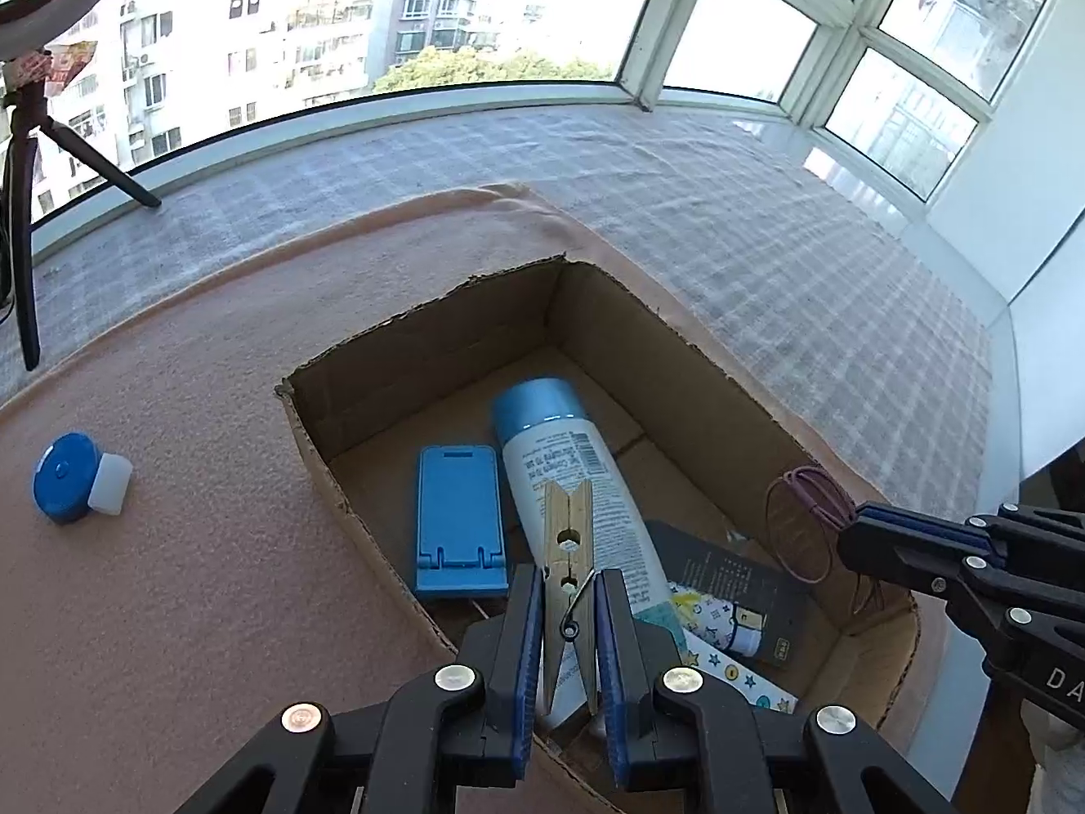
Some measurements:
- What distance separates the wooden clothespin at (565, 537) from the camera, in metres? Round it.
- Around 0.13 metres.
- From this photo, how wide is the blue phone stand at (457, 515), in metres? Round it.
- Around 0.04 metres.
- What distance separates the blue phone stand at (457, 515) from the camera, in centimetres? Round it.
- Around 21 centimetres.
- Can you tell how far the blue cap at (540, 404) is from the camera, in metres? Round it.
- Around 0.23 metres.
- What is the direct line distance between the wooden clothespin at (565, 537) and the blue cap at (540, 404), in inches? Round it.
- Around 4 inches.
